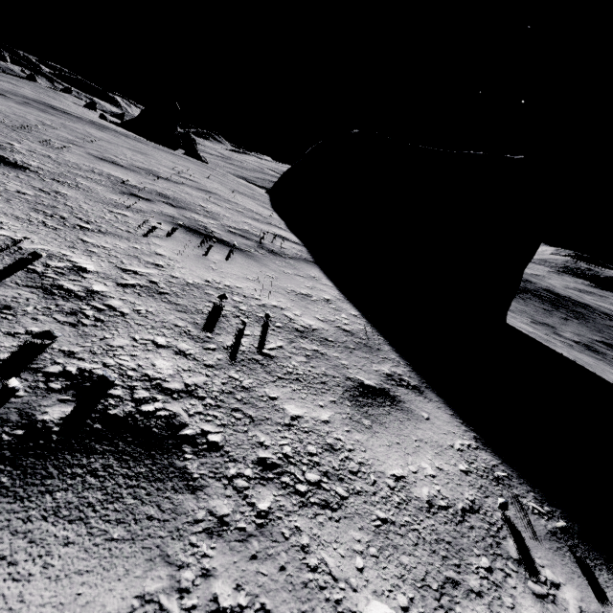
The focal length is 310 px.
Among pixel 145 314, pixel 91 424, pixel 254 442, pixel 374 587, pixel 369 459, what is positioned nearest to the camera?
pixel 374 587

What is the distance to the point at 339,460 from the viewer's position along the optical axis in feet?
4.09

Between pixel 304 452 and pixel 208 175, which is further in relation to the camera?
pixel 208 175

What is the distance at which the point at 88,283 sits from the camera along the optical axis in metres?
1.72

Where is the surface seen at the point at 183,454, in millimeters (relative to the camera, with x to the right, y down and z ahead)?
(-404, 485, 1005)

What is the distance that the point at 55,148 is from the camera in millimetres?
5172

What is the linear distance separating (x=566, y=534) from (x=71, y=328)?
2372 mm

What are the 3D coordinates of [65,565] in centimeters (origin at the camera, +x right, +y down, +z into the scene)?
(-52, 56, 67)

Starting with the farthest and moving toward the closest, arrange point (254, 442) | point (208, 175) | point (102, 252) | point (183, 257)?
1. point (208, 175)
2. point (183, 257)
3. point (102, 252)
4. point (254, 442)

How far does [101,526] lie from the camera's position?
2.46 feet

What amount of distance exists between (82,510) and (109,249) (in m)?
1.98

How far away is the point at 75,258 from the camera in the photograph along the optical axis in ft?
6.36

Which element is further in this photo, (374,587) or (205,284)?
(205,284)

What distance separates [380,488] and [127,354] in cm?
118

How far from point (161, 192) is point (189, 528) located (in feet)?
17.4

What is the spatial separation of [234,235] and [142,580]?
401 cm

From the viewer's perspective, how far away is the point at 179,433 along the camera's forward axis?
1070 millimetres

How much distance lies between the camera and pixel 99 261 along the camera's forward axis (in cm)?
201

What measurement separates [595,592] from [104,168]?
690cm

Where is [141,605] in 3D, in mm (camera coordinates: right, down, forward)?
(-353, 639, 654)

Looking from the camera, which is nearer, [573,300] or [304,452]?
[304,452]

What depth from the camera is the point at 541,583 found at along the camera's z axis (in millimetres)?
1089

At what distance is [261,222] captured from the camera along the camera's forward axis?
602 cm
